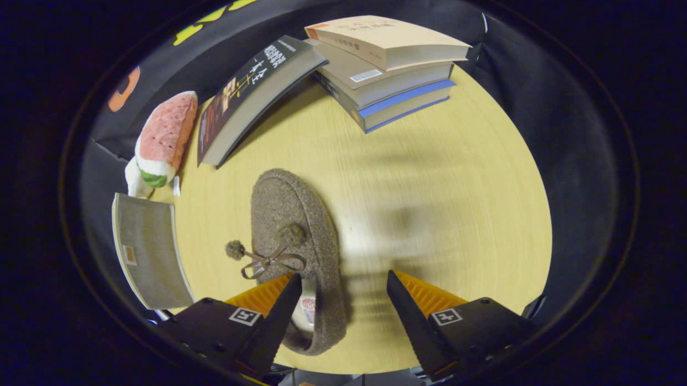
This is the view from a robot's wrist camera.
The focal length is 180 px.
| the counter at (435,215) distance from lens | 7 inches |
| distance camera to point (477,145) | 8 inches |
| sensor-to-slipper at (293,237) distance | 6 inches |
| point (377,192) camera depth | 8 inches |
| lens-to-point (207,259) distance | 9 inches |
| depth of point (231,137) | 9 inches |
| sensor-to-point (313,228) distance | 6 inches |
